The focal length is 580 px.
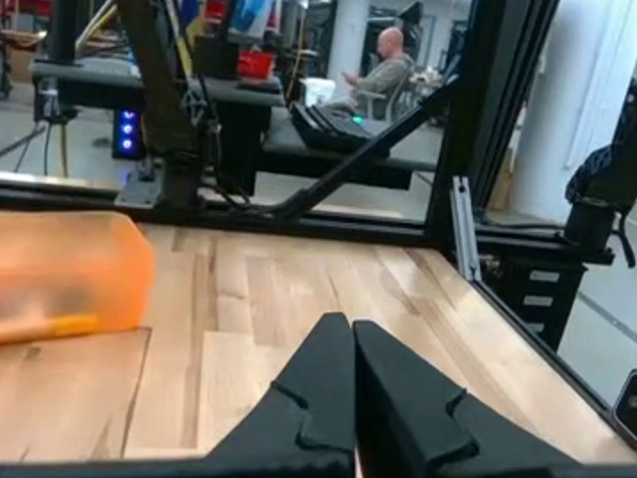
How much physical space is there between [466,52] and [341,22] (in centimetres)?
344.0

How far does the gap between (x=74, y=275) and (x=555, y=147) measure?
3.695m

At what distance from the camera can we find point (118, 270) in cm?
44.8

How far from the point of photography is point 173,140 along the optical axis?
28.41 inches

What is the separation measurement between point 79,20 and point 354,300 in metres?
0.786

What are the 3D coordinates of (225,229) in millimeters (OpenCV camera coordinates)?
(-119, -12, 735)

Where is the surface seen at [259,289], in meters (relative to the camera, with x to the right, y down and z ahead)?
(-0.060, 0.051, 0.581)

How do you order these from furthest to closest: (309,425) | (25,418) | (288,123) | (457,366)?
(288,123) > (457,366) > (25,418) > (309,425)

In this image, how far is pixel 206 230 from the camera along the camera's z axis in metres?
0.724

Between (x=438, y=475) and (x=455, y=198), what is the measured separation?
0.746m

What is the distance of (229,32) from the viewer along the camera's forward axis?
1.048m

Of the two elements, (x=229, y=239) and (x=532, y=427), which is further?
(x=229, y=239)

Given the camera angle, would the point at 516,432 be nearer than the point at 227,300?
Yes

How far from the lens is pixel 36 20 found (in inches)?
142.12

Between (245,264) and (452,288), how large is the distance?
0.778 ft

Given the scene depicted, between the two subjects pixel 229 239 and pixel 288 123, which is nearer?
pixel 229 239

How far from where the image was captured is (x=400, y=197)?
0.897 metres

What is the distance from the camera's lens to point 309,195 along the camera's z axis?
0.769 m

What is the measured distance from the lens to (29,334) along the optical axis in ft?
1.406

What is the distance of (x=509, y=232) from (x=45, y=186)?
25.33 inches

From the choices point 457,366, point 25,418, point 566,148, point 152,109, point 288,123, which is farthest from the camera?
point 566,148

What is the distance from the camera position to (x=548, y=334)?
0.880m

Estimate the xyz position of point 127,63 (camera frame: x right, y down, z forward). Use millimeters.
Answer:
(-359, -330, 1076)
